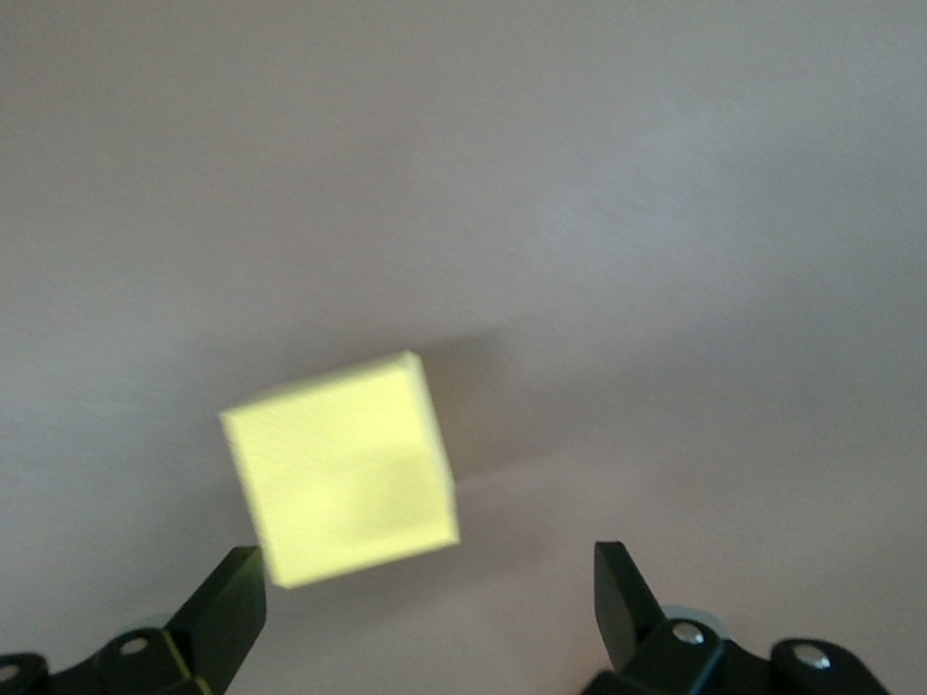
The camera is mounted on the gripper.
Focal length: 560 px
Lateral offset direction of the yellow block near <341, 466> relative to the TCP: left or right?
left

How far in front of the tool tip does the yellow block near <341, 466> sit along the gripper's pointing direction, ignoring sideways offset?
0.019 m

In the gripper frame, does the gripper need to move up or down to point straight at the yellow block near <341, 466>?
up

